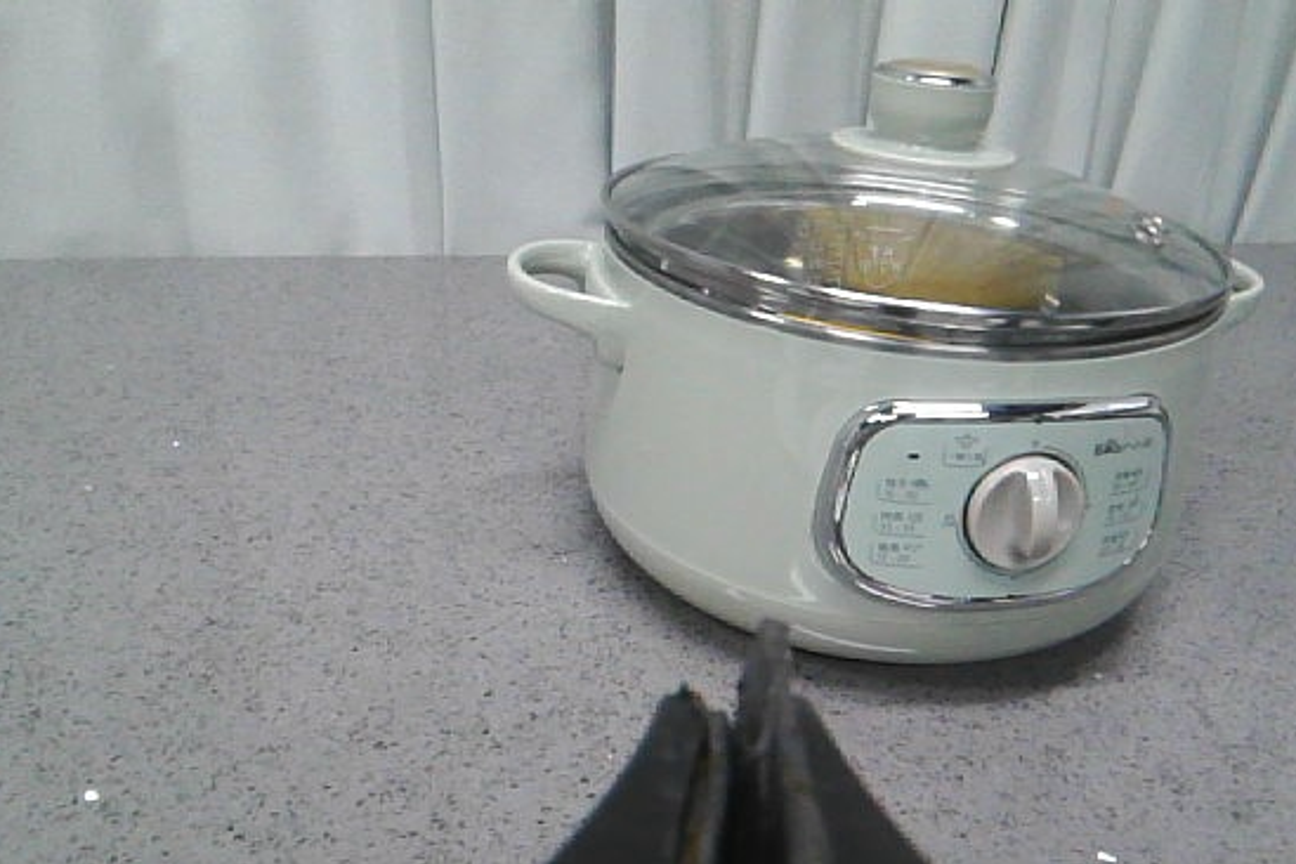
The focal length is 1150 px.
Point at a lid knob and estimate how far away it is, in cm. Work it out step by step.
Position in the image: (931, 105)
Edge pixels: (870, 95), (990, 112)
Size in the image = √((990 - 870)² + (112 - 95)²) = 121 px
Actual size ≈ 4.3 cm
Depth = focal length · actual size / size in the image = 1150 · 4.3 / 121 = 40.9 cm
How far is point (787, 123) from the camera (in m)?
0.83
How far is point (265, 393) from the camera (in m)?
0.60
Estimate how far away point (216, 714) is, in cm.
38.2
